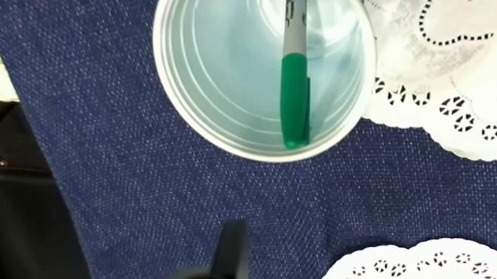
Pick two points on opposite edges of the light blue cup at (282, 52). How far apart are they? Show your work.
Real span ≈ 9.6 cm
Endpoints: (153, 52), (375, 52)
Span in pixels = 375 − 153 = 222 px
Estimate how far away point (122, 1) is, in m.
0.328
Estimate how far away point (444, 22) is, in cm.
29.5
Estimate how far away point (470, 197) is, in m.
0.358
